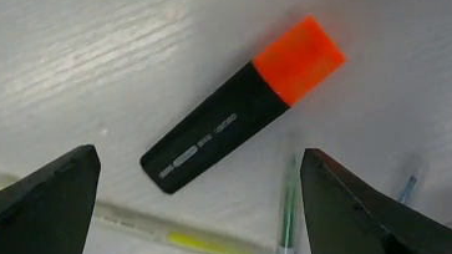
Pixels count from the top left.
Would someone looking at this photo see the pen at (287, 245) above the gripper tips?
No.

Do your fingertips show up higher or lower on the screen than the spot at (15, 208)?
Higher.

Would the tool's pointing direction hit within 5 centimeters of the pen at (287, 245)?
No.

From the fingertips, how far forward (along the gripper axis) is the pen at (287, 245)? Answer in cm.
1.8 centimeters.

